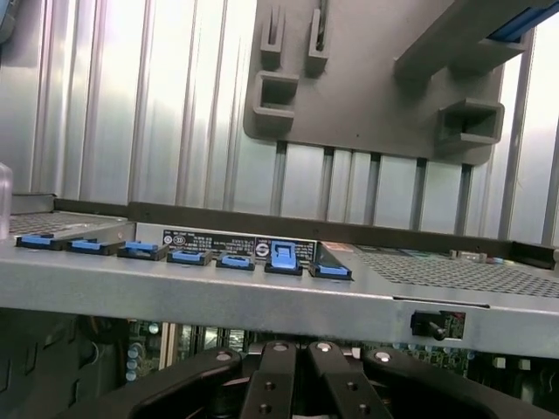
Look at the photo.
Question: what's the real distance the spot at pixel (79, 26) to the spot at pixel (486, 209)
Report lengths in cm. Roughly is fine.
Answer: About 38 centimetres, straight-line.

Question: Not the pixel distance, the real one: how far is the spot at pixel (449, 250) from the spot at pixel (529, 366) (cm)? Roughly is fine.
Answer: Around 11 centimetres.

Question: depth of the spot at pixel (486, 209)
Report lengths in cm. Roughly is fine.
Answer: The spot at pixel (486, 209) sits about 30 centimetres away.

Question: What's the camera's distance to the spot at pixel (472, 178) (cm)? Roughly is fine.
Answer: Looks like 29 centimetres.

Question: What is the depth value of the spot at pixel (115, 165) (cm)? Roughly is fine.
Answer: 29 centimetres, roughly.

Question: What's the z-distance of the spot at pixel (508, 68) from the camera (cm)? Roughly is fine.
Answer: About 29 centimetres.

Question: How far is it from the spot at pixel (508, 68) over to the spot at pixel (115, 165) (cm)? Roughly is fine.
Answer: Approximately 34 centimetres.

Question: What's the camera's distance to the spot at pixel (449, 250) (cm)? Roughly is fine.
Answer: 28 centimetres, roughly.

